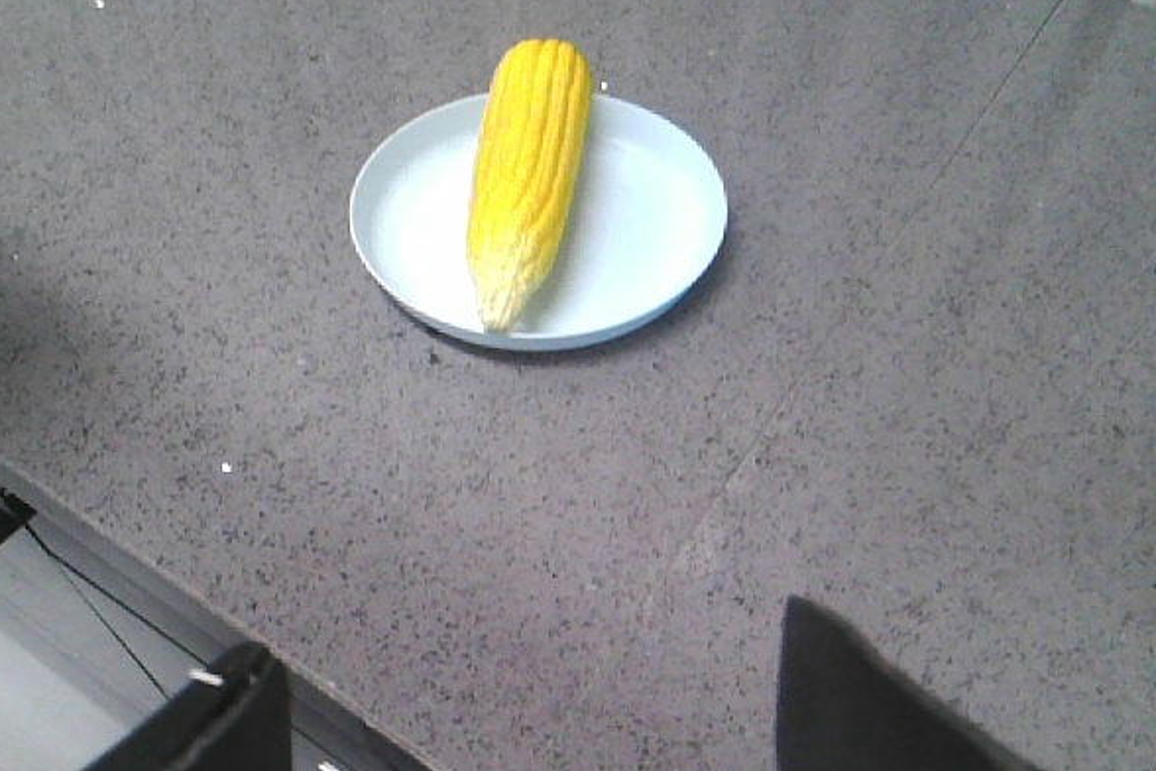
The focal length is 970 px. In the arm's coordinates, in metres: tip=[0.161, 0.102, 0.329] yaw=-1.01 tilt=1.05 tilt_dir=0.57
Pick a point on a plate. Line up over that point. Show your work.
Plate: at (647, 227)
Spot straight below the gripper: below the picture
Error right in the picture ≈ 0.054 m
Error up in the picture ≈ 0.340 m
Picture right, in the arm's axes = (cos(yaw), sin(yaw)) = (cos(-1.01), sin(-1.01)) = (0.532, -0.847)
Picture up, in the arm's axes = (-sin(yaw), cos(yaw)) = (0.847, 0.532)
Move = error right × picture right + error up × picture up = 0.054 × (0.532, -0.847) + 0.340 × (0.847, 0.532) = (0.317, 0.135) m
New position = tip + move = (0.161, 0.102) + (0.317, 0.135) = (0.478, 0.237) m
Distance to move = √(0.317² + 0.135²) = 0.345 m
Lined up before moving (within 0.02 m)? 0.345 ≥ 0.02, so no
